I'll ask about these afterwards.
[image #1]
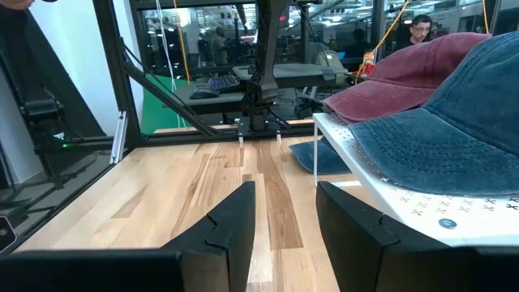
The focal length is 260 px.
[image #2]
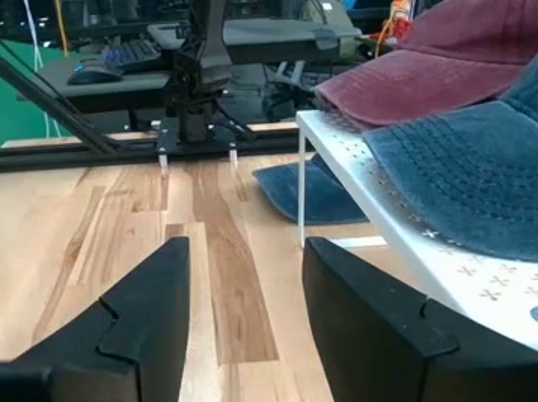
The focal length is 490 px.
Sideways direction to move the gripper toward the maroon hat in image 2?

right

